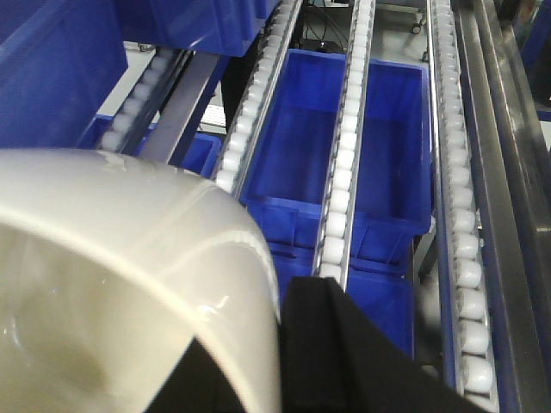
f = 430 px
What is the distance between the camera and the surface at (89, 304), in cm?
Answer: Looks like 15.2cm.
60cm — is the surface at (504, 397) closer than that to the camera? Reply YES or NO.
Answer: YES
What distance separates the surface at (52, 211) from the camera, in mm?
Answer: It's 74mm away.
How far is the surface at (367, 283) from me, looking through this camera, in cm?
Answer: The surface at (367, 283) sits about 84.7cm away.
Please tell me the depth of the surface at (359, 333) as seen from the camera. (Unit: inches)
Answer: It's 3.4in away.
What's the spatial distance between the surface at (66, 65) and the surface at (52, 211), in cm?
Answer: Estimated: 49.0cm.
